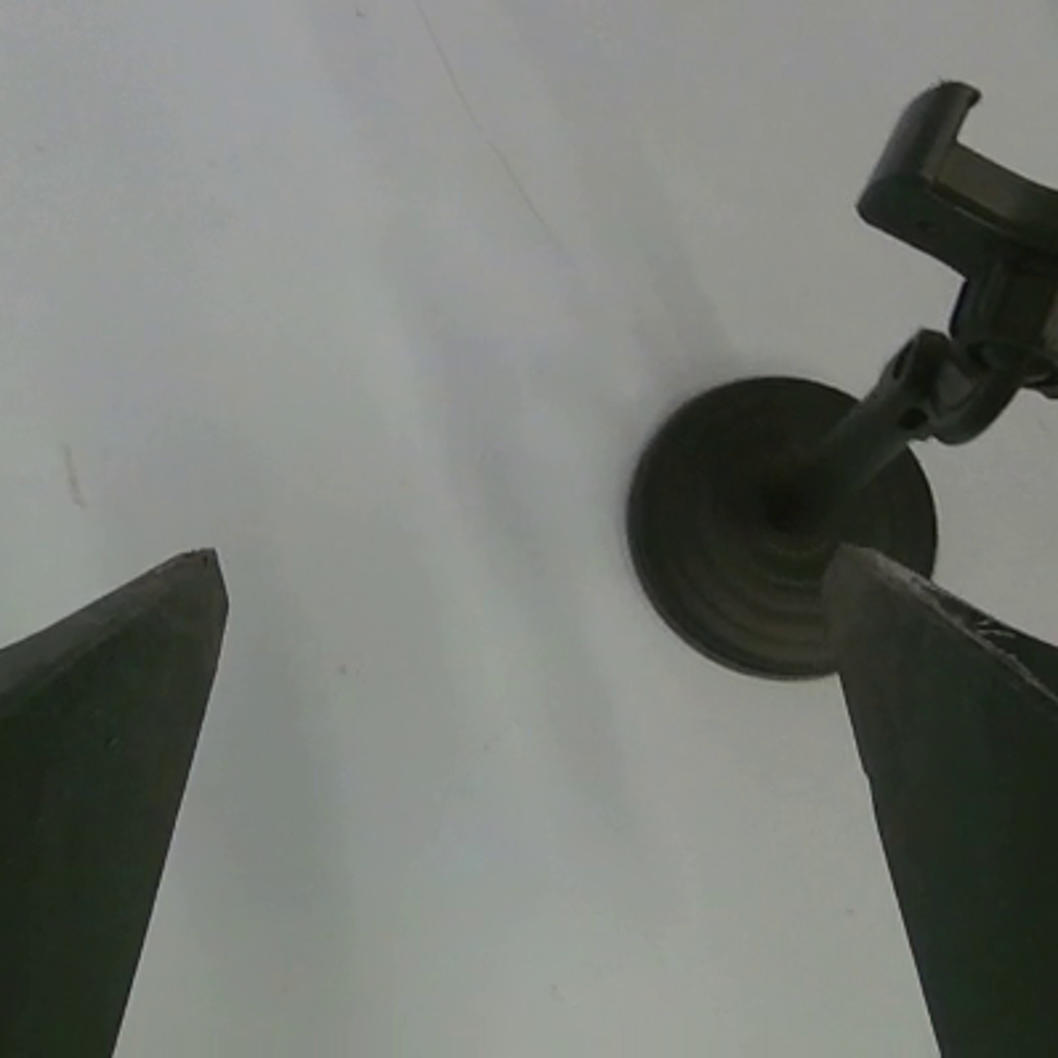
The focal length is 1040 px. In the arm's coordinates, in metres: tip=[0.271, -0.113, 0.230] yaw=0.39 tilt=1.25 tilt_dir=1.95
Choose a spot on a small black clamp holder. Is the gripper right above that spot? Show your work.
Small black clamp holder: pixel (766, 474)
Going straight down, the gripper lands at: (506, 713)
Offset right in the image ~ 0.093 m
Offset up in the image ~ 0.082 m
Image right, in the arm's axes = (cos(yaw), sin(yaw)) = (cos(0.39), sin(0.39)) = (0.925, 0.380)
Image up, in the arm's axes = (-sin(yaw), cos(yaw)) = (-0.380, 0.925)
Move = offset right * image right + offset up * image up = 0.093 * (0.925, 0.380) + 0.082 * (-0.380, 0.925) = (0.055, 0.111) m
Target = tip + move = (0.271, -0.113) + (0.055, 0.111) = (0.326, -0.002) m
Distance to move = sqrt(0.055**2 + 0.111**2) = 0.124 m
Lined up (within 0.02 m)? 0.124 >= 0.02, so no
